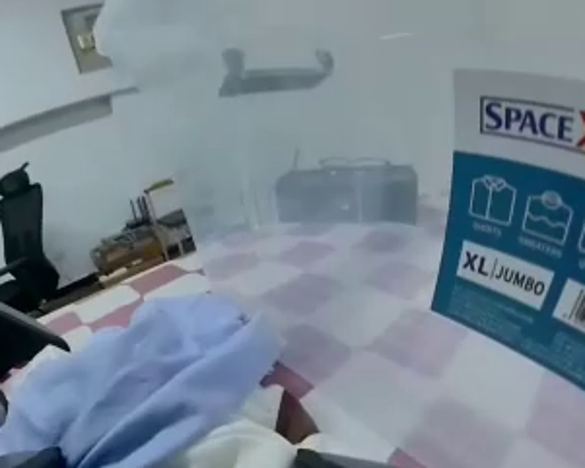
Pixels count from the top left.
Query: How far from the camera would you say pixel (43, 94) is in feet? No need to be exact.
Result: Around 5 ft.
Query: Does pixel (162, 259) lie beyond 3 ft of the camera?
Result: Yes.
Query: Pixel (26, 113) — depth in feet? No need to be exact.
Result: Around 5 ft.
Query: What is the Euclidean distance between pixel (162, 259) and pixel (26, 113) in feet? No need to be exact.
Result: Around 5 ft.
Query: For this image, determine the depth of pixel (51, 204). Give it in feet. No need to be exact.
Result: Around 6 ft.
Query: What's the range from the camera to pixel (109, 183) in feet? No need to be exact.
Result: Around 7 ft.
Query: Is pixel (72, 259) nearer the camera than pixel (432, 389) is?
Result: No.
